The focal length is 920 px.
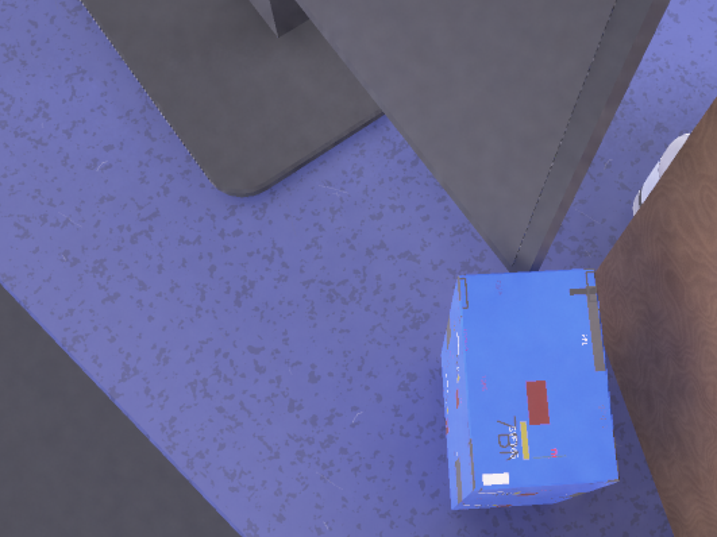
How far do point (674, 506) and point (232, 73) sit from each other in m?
0.381

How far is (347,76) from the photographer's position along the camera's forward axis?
60.3cm

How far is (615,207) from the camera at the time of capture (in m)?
0.579

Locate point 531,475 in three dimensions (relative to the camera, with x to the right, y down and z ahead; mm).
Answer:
(70, 85, 370)

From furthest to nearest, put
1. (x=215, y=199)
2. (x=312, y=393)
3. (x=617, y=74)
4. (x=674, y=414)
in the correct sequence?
1. (x=215, y=199)
2. (x=312, y=393)
3. (x=674, y=414)
4. (x=617, y=74)

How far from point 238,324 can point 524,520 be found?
0.677 feet

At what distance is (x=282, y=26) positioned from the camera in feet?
1.985

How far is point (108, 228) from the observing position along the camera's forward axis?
0.588m

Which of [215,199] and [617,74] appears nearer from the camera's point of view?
[617,74]

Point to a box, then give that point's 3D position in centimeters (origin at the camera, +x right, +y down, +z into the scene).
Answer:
(527,390), at (7.1, 5.1, 38.0)

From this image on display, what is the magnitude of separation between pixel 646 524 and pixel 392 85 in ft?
0.965

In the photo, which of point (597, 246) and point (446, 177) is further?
point (597, 246)

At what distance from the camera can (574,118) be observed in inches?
10.86

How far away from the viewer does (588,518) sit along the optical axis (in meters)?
0.522

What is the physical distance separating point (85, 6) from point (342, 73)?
177 mm

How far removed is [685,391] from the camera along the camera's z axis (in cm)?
43.6

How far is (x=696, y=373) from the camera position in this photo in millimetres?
415

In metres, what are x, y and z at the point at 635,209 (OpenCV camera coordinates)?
(0.175, -0.037, 0.572)
